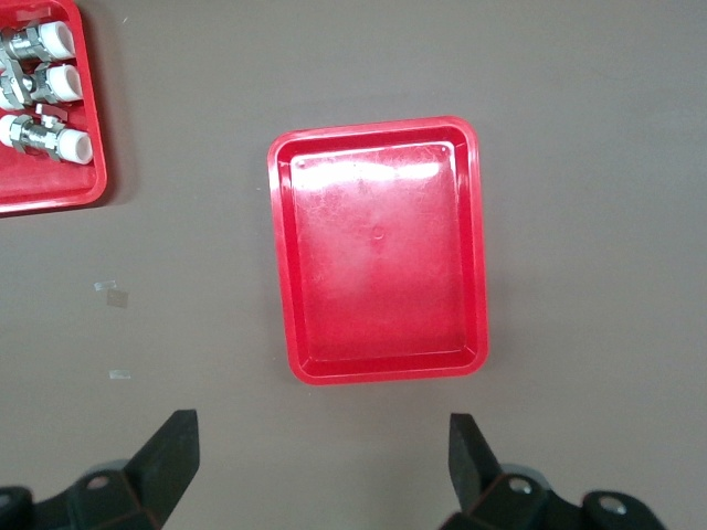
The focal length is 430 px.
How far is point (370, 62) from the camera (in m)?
0.547
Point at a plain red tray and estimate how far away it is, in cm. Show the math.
Position in the image: (380, 254)
Edge pixels: (370, 124), (391, 379)
Size in pixels = √((391 − 370)² + (379 − 124)²) = 256 px
Physical size ≈ 33.0 cm
Depth = focal length × physical size ÷ size in pixels = 430 × 33.0 ÷ 256 = 55.4 cm
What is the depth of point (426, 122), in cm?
52.7
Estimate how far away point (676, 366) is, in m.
0.575
